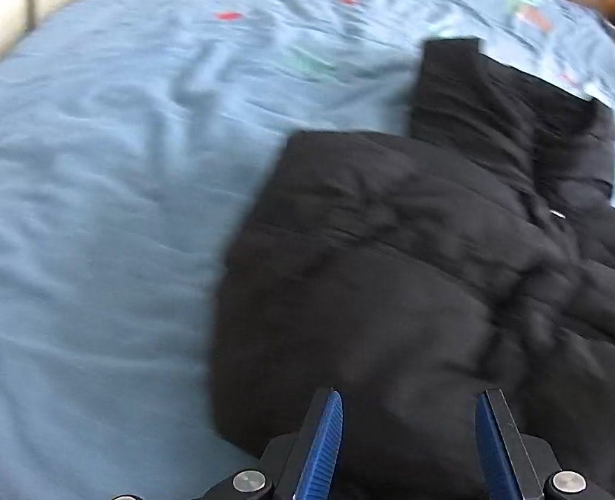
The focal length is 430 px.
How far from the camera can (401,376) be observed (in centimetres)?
19.5

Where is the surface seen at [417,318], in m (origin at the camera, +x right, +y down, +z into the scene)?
(0.057, 0.036, 0.217)

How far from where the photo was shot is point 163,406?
0.804 ft

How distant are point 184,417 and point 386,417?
0.127 meters

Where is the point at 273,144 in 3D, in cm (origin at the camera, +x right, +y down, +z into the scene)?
(-3.6, -10.2, 41.3)

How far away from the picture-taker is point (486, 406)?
92 mm

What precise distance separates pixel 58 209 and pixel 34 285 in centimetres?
7.7

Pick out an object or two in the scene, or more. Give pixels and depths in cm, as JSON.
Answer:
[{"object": "blue printed bedsheet", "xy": [70, 204], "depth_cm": 33.6}]

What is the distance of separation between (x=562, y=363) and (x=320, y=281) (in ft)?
0.457

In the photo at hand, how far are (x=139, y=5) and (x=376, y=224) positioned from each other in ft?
2.147

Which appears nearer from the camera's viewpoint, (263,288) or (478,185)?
(263,288)

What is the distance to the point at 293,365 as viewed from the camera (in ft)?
0.674

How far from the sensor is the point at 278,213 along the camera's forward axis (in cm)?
27.6

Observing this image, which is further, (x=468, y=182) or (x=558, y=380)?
(x=468, y=182)

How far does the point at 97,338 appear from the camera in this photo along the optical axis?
0.875ft

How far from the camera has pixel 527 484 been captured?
0.063 metres

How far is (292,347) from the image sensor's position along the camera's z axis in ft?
0.693
